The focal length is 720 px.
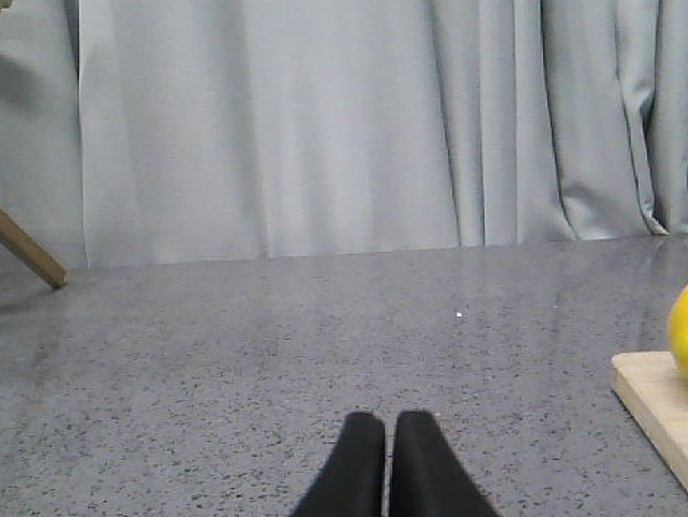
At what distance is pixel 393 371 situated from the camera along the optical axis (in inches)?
17.24

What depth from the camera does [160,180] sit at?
71.9 centimetres

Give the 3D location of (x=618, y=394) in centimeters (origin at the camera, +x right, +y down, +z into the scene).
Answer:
(14.4, 7.1, 37.2)

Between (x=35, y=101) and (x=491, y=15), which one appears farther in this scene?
(x=35, y=101)

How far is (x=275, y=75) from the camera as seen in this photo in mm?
695

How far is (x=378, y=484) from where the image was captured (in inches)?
3.53

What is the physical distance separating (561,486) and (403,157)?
1.451 feet

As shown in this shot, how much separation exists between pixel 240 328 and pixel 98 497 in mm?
214

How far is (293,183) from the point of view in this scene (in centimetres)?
72.0

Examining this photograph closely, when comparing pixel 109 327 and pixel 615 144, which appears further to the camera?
pixel 615 144

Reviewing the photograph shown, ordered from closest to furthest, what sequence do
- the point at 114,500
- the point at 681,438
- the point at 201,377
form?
the point at 681,438 → the point at 114,500 → the point at 201,377

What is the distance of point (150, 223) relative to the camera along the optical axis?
732 mm

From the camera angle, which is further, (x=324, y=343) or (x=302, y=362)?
(x=324, y=343)

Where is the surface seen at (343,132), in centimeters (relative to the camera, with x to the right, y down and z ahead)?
(-0.1, -12.2, 70.1)

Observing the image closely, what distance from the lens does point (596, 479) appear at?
12.11 inches

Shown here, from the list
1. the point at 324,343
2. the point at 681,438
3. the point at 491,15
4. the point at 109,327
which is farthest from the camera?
the point at 491,15

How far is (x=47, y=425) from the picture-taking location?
1.340 feet

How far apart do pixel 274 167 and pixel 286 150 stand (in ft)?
0.070

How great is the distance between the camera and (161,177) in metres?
0.719

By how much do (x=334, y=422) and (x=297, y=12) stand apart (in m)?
0.434

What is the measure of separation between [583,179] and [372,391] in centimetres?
38.8

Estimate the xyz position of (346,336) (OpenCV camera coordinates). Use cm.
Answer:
(0.2, 5.4, 50.2)

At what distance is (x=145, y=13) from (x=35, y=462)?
448 mm
